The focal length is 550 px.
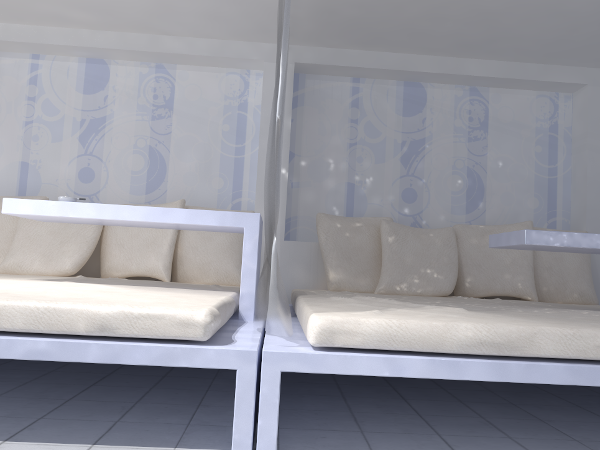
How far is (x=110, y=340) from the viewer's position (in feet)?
5.01

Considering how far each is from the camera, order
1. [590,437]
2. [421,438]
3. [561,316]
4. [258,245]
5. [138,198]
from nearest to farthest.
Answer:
1. [421,438]
2. [590,437]
3. [561,316]
4. [258,245]
5. [138,198]

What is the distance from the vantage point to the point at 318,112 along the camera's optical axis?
383 cm

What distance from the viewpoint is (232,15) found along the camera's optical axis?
328 cm

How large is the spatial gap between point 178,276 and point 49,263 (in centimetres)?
73

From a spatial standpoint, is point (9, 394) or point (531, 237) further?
point (531, 237)

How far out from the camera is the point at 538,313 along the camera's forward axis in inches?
84.7

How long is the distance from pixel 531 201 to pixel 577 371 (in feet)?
8.31

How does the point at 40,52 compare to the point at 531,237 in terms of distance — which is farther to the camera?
the point at 40,52

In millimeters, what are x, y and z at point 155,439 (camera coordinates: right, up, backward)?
(-427, -634, -1639)

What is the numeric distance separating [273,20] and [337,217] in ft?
4.18

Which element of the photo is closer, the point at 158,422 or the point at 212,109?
the point at 158,422

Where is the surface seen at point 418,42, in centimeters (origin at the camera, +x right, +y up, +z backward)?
(76, 116, -350)

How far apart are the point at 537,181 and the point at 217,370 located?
8.44 feet

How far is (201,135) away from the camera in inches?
149

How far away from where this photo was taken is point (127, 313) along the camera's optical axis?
151 centimetres

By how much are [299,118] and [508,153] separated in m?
1.50

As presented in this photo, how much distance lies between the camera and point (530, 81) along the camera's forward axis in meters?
3.73

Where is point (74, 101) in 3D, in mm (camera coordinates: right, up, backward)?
(-1530, 843, -3767)

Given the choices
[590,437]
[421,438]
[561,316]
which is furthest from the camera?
[561,316]

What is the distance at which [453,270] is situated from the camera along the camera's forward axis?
132 inches

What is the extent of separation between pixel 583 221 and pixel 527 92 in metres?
0.99

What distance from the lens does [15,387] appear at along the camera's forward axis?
2179 millimetres
